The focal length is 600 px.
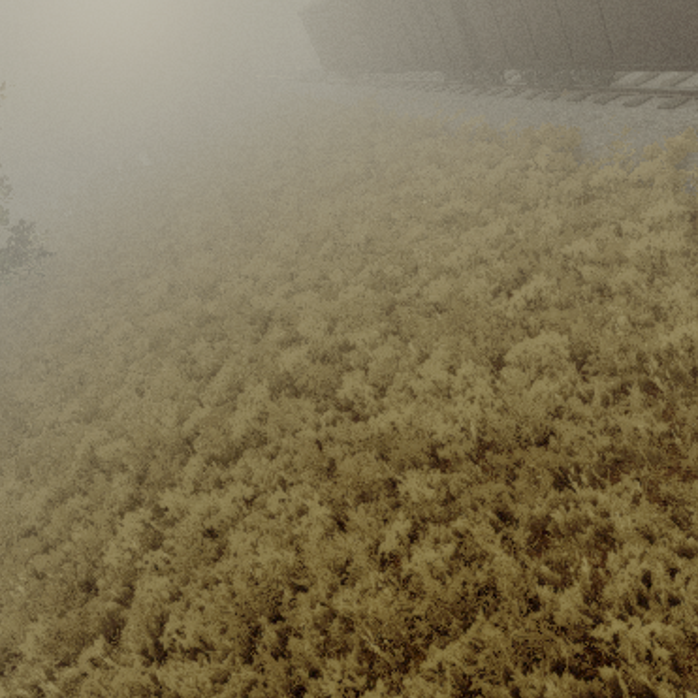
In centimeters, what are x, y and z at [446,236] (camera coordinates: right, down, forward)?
(208, -252, 1308)

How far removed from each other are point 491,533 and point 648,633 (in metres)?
1.58

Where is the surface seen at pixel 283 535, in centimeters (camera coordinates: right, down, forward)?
(-87, 226, 792)

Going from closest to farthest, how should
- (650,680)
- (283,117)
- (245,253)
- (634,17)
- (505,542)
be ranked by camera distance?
1. (650,680)
2. (505,542)
3. (634,17)
4. (245,253)
5. (283,117)

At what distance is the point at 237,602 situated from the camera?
24.0ft

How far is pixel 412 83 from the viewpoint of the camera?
2528 centimetres

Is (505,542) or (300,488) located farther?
(300,488)

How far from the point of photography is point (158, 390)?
41.4 feet

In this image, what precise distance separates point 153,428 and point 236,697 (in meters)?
5.34

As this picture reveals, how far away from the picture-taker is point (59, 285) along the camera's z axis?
80.4 ft

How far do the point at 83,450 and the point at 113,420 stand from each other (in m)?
0.81

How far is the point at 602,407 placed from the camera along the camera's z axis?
7.55 meters

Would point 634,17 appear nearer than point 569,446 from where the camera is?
No

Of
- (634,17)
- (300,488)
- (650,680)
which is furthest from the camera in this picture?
(634,17)

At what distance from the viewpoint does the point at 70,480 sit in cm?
1093

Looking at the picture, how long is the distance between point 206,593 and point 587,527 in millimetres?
4468

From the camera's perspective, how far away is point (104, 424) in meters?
12.4

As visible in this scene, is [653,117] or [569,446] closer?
[569,446]

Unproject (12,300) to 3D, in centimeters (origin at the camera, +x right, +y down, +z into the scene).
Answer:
(-1419, -209, 2408)

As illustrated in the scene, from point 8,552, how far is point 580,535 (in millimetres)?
8842

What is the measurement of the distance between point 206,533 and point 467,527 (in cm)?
402

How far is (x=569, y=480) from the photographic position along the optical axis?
291 inches
